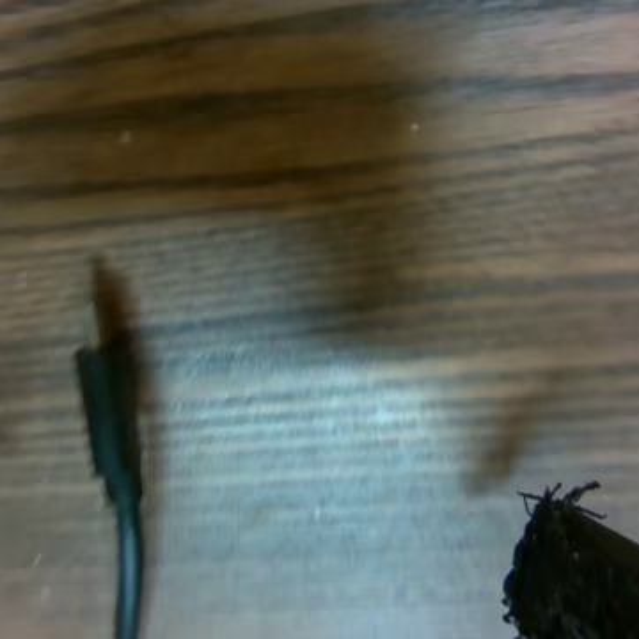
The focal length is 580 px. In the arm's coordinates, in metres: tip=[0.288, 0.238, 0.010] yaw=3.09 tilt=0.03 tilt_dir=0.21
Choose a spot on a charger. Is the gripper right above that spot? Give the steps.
Charger: at (109, 418)
Spot straight below the gripper: (250, 461)
Error right in the picture ≈ -0.024 m
Error up in the picture ≈ 0.013 m
Picture right, in the arm's axes = (cos(yaw), sin(yaw)) = (cos(3.09), sin(3.09)) = (-0.999, 0.052)
Picture up, in the arm's axes = (-sin(yaw), cos(yaw)) = (-0.052, -0.999)
Move = error right × picture right + error up × picture up = -0.024 × (-0.999, 0.052) + 0.013 × (-0.052, -0.999) = (0.023, -0.014) m
New position = tip + move = (0.288, 0.238) + (0.023, -0.014) = (0.311, 0.224) m
Distance to move = √(0.023² + (-0.014)²) = 0.027 m
Lined up (within 0.02 m)? 0.027 ≥ 0.02, so no
